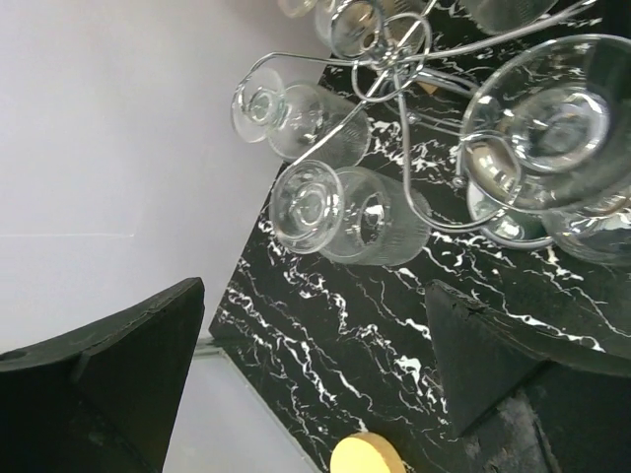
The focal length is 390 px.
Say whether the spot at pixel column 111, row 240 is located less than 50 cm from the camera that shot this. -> No.
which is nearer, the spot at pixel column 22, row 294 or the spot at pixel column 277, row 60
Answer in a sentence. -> The spot at pixel column 22, row 294 is closest.
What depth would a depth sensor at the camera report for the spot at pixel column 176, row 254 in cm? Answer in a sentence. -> It's 69.5 cm away.
